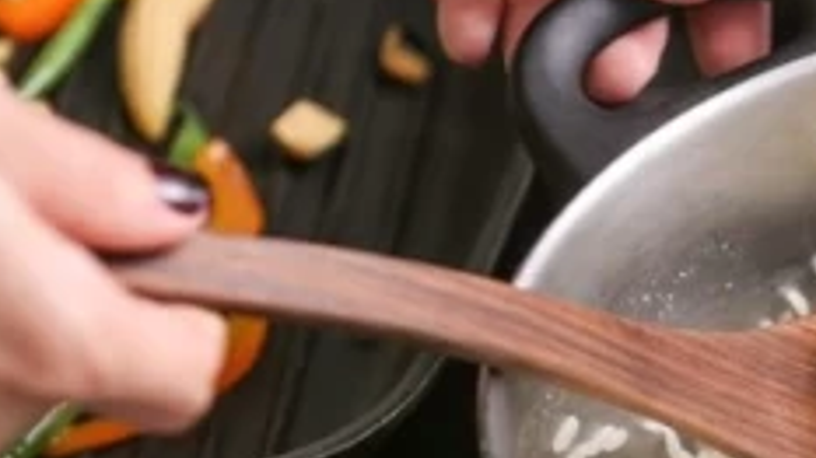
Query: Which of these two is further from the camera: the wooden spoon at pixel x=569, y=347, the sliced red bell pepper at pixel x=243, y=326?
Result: sliced red bell pepper
